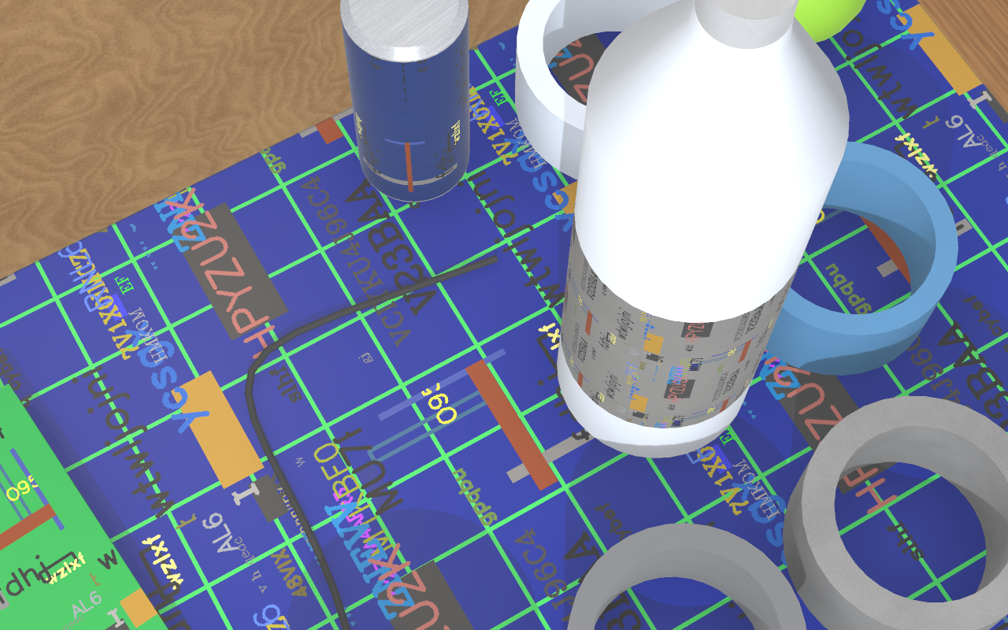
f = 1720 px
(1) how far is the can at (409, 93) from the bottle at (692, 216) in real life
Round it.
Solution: 0.20 m
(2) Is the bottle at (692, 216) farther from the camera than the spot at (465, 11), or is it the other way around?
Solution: the spot at (465, 11)
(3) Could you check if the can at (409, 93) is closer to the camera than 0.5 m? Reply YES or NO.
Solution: NO
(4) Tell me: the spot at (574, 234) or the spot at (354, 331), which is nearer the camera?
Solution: the spot at (574, 234)
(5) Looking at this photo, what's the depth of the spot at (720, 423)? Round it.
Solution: 0.76 m
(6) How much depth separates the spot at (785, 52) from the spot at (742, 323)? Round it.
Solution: 0.12 m
